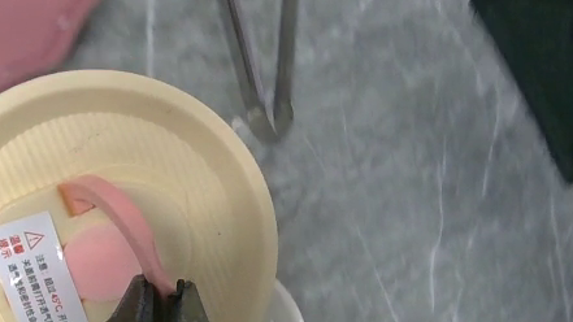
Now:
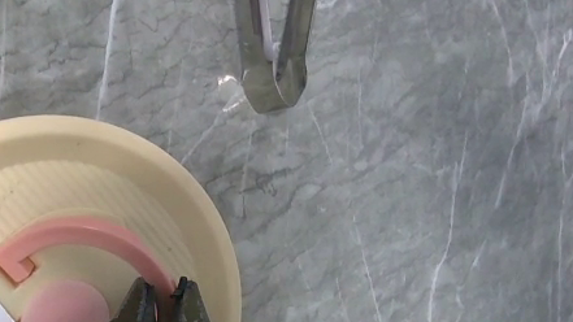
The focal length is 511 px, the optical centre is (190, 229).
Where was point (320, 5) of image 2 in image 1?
[301, 60]
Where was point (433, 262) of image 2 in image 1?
[429, 246]
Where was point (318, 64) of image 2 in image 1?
[307, 102]
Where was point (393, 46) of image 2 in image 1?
[367, 79]
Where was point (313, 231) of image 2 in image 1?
[318, 229]
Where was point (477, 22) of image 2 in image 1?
[441, 49]
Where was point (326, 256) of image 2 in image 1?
[332, 248]
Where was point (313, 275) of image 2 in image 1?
[323, 264]
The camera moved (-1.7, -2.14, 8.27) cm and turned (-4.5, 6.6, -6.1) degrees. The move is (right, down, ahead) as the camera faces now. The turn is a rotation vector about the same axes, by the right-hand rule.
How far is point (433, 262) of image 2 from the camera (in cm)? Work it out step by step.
In image 1: (429, 246)
Lens distortion: small
With the camera's turn undone = (429, 246) rotated by (4.5, -6.6, 6.1) degrees = (360, 227)
Shift in x = 360 − 433 = -73 px
Pixels from centre = 360 − 190 = 170 px
Depth = (focal length × move right − pixels from centre × move ahead) / shift = (511 × (-1.7) − 170 × 8.27) / (-73) = (-868.7 − 1405.9) / (-73) = -2274.6 / (-73) = 31.2 cm
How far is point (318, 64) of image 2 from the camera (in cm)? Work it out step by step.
In image 1: (307, 102)
Lens distortion: small
With the camera's turn undone = (307, 102) rotated by (4.5, -6.6, 6.1) degrees = (263, 72)
Shift in x = 263 − 318 = -55 px
Pixels from centre = 263 − 190 = 73 px
Depth = (focal length × move right − pixels from centre × move ahead) / shift = (511 × (-1.7) − 73 × 8.27) / (-55) = (-868.7 − 603.71) / (-55) = -1472.41 / (-55) = 26.8 cm
